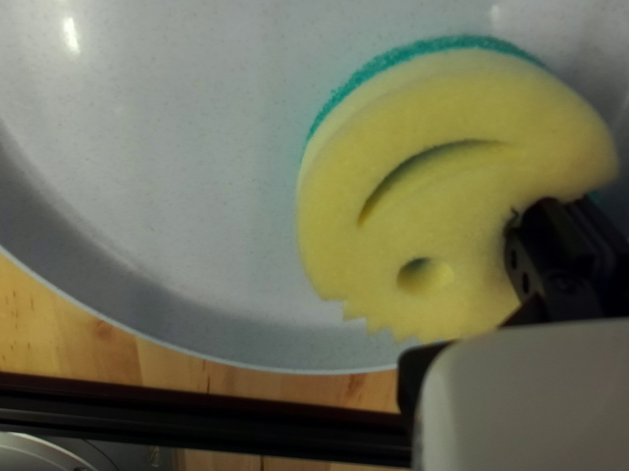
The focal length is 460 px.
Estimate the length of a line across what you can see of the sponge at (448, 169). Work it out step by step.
True size ≈ 9.8 cm
Edge pixels: (343, 312), (528, 62)
Apparent size = √((528 − 343)² + (312 − 62)²) = 311 px
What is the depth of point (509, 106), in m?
0.13
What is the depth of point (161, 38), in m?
0.14
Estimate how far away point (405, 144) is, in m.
0.13
